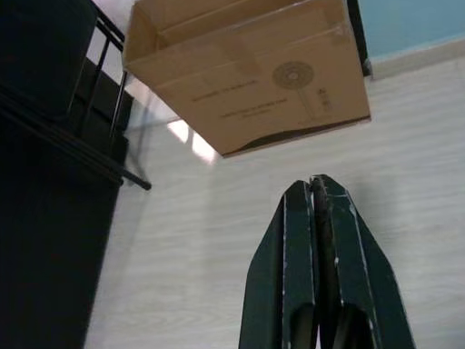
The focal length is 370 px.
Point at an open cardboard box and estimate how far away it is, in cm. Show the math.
Position in the image: (257, 70)
Endpoints: (135, 76), (350, 20)
Size in pixels = √((350 - 135)² + (76 - 20)²) = 222 px
Physical size ≈ 44.5 cm
Depth = focal length × physical size / size in pixels = 370 × 44.5 / 222 = 74.2 cm
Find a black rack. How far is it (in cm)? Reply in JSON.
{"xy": [47, 116], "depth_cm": 83.7}
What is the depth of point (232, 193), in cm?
99.8
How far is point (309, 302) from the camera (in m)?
0.064
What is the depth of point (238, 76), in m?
0.768
